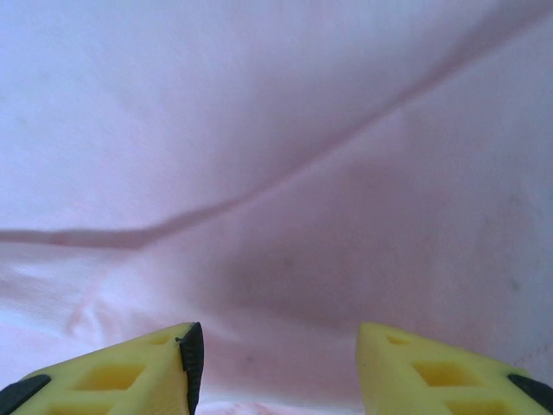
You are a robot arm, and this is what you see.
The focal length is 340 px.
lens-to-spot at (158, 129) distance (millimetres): 123
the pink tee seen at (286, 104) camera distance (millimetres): 112
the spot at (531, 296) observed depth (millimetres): 100
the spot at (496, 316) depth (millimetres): 103
